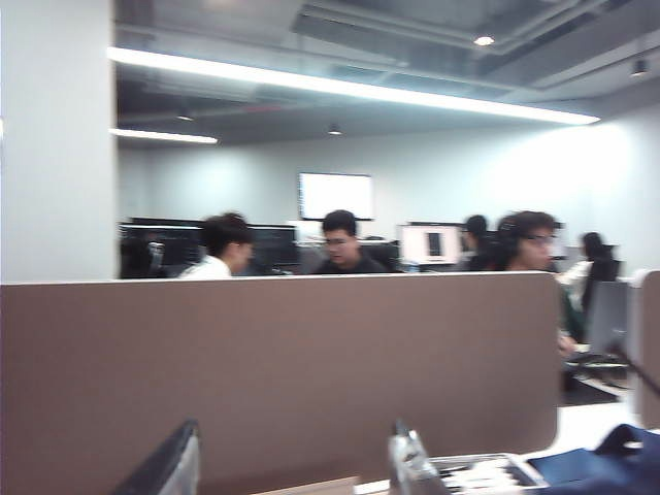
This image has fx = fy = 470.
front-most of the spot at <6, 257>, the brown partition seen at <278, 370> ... The brown partition seen at <278, 370>
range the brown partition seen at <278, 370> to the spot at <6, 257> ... 1500 millimetres
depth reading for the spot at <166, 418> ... 639 millimetres
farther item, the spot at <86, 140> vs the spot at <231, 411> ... The spot at <86, 140>
